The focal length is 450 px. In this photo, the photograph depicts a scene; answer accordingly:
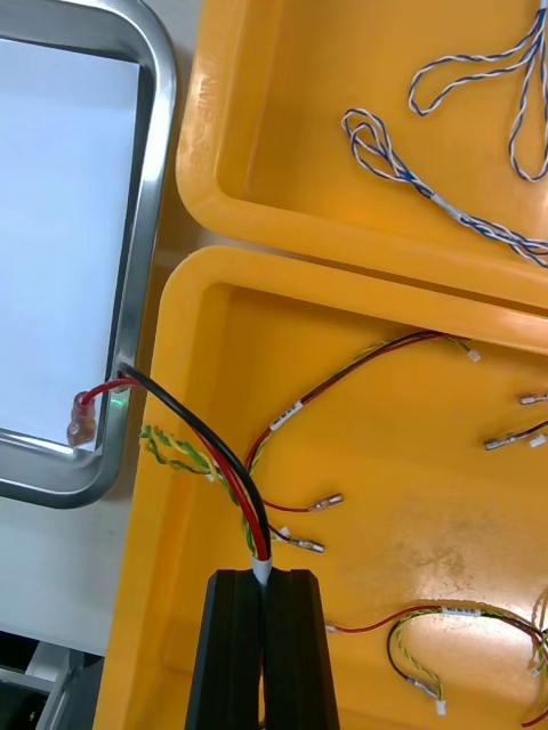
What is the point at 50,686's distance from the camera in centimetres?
52.6

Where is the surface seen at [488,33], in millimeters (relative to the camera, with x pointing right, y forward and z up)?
(106, 210, 156)

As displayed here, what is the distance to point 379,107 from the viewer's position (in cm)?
22.0

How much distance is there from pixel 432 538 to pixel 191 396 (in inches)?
6.93

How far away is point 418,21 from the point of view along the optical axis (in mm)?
211

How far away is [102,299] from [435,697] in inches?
12.97

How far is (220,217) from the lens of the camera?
17.6 cm

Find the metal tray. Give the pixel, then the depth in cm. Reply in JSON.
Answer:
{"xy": [150, 172], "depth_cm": 20.8}

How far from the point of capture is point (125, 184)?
23.6 centimetres

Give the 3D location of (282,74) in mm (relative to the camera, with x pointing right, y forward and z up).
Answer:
(9, 220, 143)

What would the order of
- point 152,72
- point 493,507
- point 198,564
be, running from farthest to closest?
point 198,564 > point 493,507 > point 152,72

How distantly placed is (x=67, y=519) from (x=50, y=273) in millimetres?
158

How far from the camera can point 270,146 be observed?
228 mm

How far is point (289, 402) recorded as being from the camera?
0.849 feet

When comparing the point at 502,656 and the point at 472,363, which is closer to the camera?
the point at 472,363

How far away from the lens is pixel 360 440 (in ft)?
0.856

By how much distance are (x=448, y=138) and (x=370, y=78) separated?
48mm

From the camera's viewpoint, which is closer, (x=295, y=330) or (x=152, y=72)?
(x=152, y=72)
